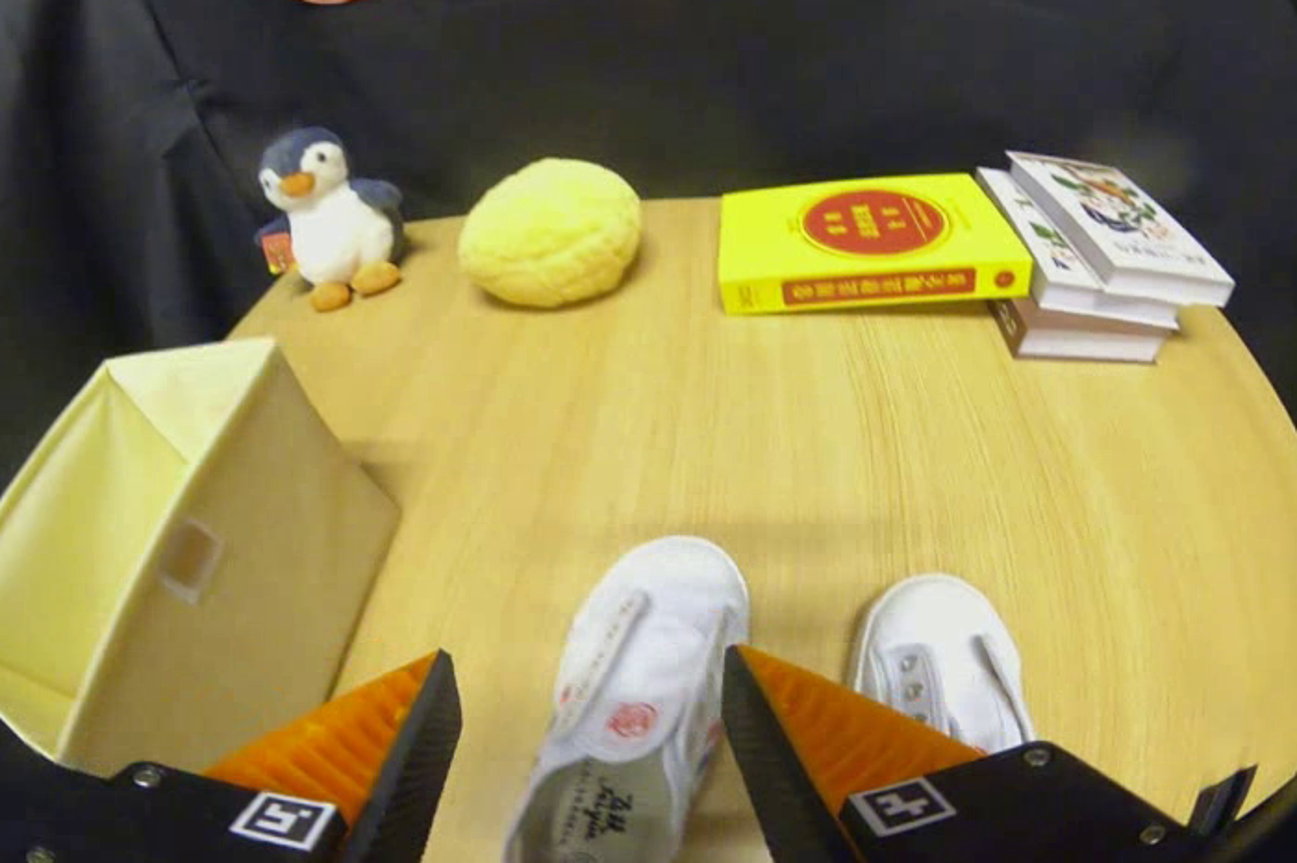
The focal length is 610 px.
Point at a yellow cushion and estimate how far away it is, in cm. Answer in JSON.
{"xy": [554, 217], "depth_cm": 47.5}
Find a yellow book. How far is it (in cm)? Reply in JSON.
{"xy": [868, 239], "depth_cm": 44.8}
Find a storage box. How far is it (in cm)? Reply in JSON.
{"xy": [143, 625], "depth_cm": 19.2}
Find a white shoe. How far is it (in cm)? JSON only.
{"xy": [934, 665], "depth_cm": 21.7}
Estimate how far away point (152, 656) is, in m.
0.19
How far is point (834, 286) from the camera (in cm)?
44.0
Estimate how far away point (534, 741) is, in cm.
27.8
